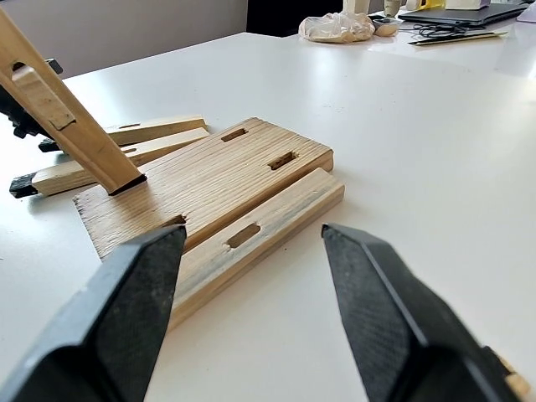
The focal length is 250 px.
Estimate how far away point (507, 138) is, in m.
0.278
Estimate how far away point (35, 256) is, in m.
0.223
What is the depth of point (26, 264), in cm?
21.8
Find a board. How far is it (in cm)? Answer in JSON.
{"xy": [202, 186], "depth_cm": 22.5}
